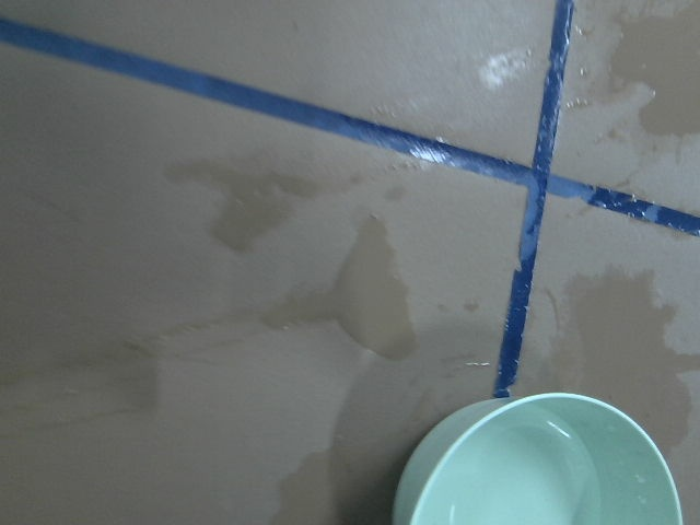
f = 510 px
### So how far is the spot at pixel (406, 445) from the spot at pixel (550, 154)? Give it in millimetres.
158

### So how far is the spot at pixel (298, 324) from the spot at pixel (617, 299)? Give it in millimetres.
163

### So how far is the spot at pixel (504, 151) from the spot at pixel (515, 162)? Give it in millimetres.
8

